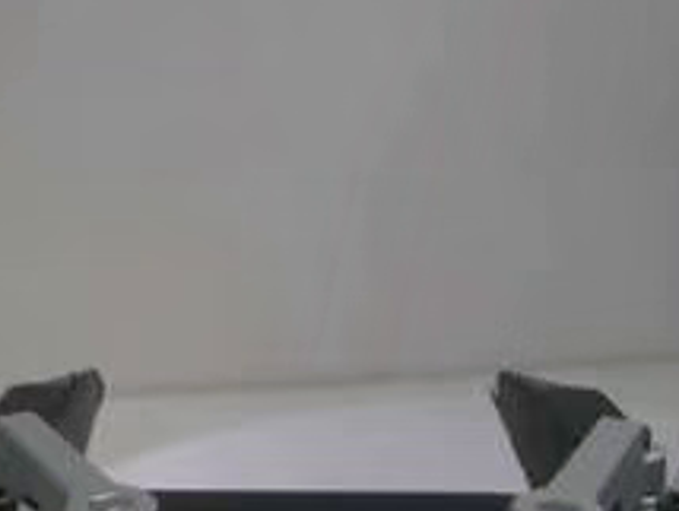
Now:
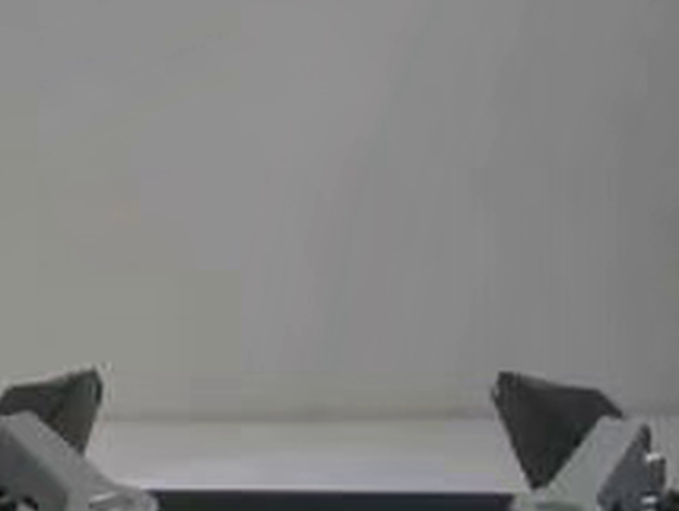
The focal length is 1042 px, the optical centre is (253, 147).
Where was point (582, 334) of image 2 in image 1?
[643, 283]
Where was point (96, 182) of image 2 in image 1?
[154, 160]
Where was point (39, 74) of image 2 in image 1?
[93, 59]
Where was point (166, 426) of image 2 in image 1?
[237, 393]
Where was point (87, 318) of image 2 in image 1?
[154, 293]
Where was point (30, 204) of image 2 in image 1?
[92, 186]
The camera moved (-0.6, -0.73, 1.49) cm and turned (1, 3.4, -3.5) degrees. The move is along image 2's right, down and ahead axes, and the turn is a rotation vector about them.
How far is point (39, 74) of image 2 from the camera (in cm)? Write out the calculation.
Same point in image 1: (93, 59)
Lens distortion: small
Corrected for the turn = (93, 59) rotated by (-1, -3.4, 3.5) degrees = (35, 65)
Disparity in y = 65 - 74 = -9 px, too small to triangulate
Estimated depth ≈ 67.8 cm
